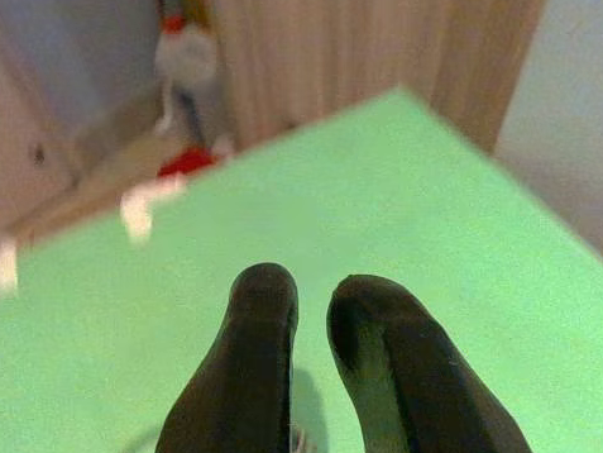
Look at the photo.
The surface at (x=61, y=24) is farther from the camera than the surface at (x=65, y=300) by 53.1 centimeters.
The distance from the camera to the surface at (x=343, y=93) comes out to 69.7 centimeters.
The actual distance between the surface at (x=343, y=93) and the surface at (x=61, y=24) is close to 51.1 centimeters.
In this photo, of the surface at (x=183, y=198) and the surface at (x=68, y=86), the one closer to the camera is the surface at (x=183, y=198).
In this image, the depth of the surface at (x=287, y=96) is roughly 81.3 centimeters.
